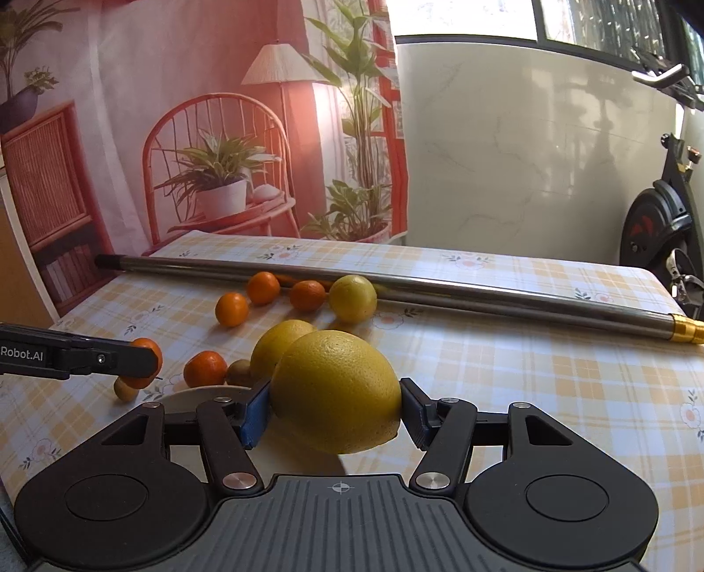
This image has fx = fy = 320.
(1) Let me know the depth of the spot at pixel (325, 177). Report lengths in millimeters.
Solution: 960 mm
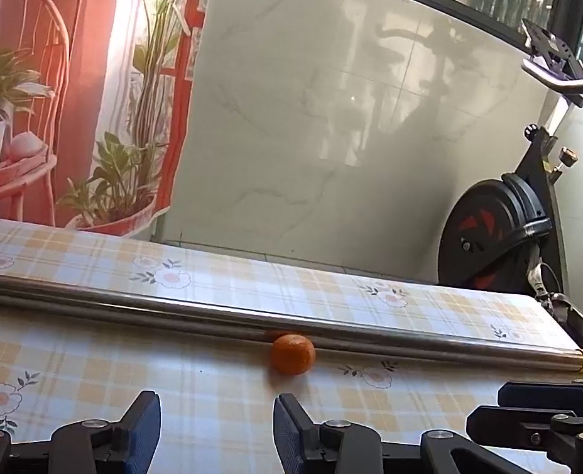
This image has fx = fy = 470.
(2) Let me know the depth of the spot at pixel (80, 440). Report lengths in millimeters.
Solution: 84 mm
